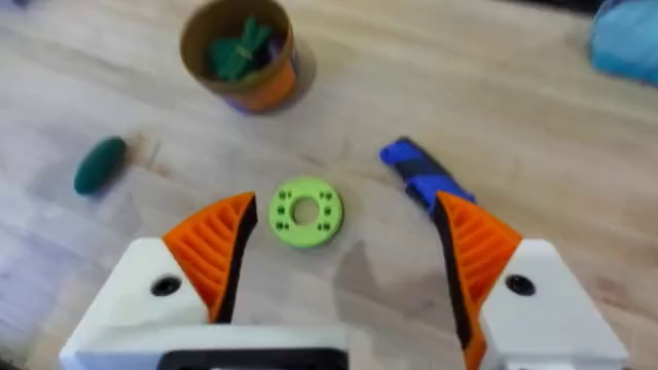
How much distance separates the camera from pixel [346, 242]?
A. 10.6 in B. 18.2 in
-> B.
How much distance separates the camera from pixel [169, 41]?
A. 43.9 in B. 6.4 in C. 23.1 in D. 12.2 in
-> C.
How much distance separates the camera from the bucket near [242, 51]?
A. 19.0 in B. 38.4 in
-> A.
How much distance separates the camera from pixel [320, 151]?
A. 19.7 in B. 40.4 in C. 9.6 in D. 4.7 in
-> A.
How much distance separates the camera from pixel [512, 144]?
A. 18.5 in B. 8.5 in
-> A.
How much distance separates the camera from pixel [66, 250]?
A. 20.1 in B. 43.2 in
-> A.
